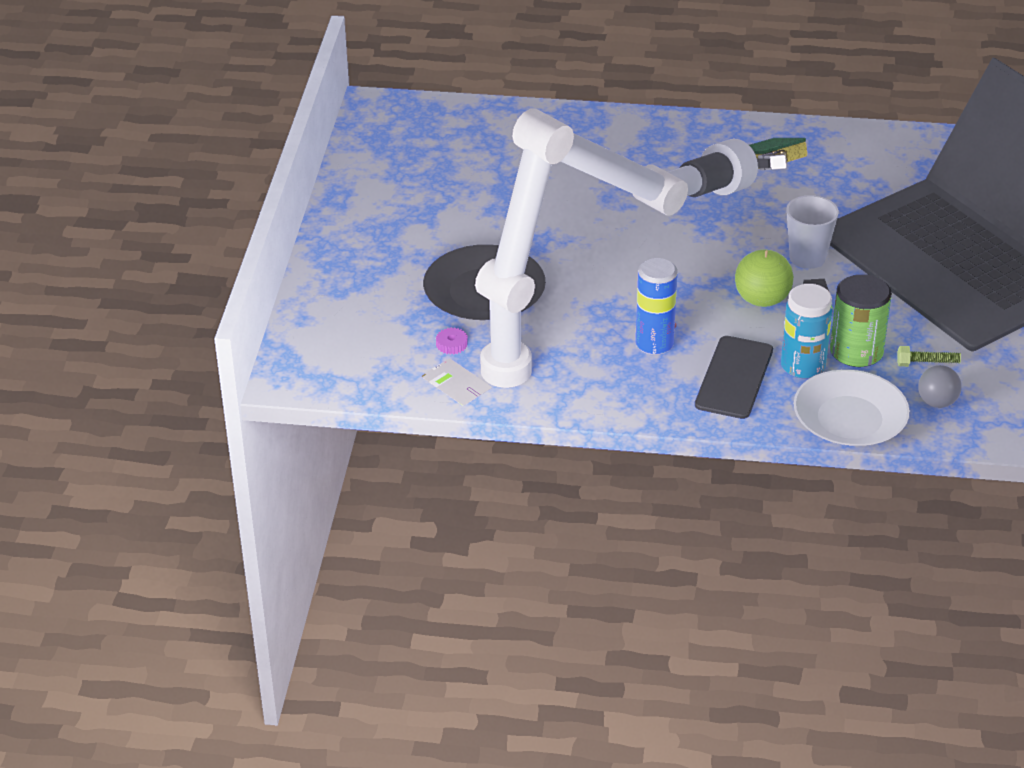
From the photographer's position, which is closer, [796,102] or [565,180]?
[565,180]

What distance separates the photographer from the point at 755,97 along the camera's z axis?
15.111ft

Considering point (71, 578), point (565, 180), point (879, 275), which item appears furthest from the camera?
point (71, 578)

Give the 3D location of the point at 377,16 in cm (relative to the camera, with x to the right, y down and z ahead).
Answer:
(-30.6, -83.7, 487.0)

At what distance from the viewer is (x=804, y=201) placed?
3.08m

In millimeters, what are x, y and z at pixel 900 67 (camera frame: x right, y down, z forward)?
(853, -695, 4691)

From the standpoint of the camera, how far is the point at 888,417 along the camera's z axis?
2836 millimetres

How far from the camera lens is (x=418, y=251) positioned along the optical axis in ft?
10.27

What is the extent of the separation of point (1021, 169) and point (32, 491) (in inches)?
68.83

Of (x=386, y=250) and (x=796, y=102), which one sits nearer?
(x=386, y=250)

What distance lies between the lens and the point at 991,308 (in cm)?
300.1

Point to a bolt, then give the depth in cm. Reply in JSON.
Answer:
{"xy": [925, 357], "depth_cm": 291.6}

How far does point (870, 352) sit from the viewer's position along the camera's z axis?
114.40 inches

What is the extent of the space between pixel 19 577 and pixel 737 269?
1.34 m

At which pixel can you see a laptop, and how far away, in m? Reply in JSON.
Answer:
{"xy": [957, 223], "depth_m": 3.150}

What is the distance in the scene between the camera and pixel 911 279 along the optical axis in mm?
3052

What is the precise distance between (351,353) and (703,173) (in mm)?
557

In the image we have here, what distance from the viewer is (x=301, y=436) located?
3311mm

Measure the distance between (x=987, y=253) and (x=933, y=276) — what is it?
10.0cm
